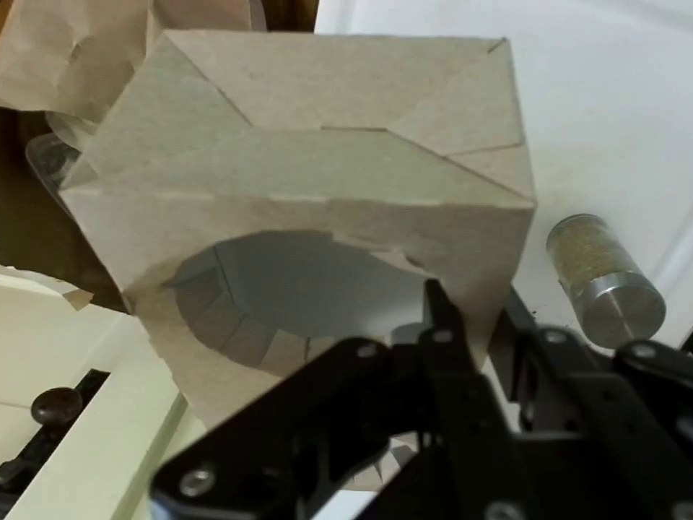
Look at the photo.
Which is farther out, pixel (616, 68) or the cup holder @ (307, 172)?
pixel (616, 68)

depth from camera for pixel (43, 253)
(Unit: cm) Digits only.
54.9

Which is closer to the camera if you compare pixel (40, 331) and pixel (445, 278)?
pixel (445, 278)

Pixel (152, 122) and pixel (8, 490): which one is nearer to the camera?
pixel (152, 122)

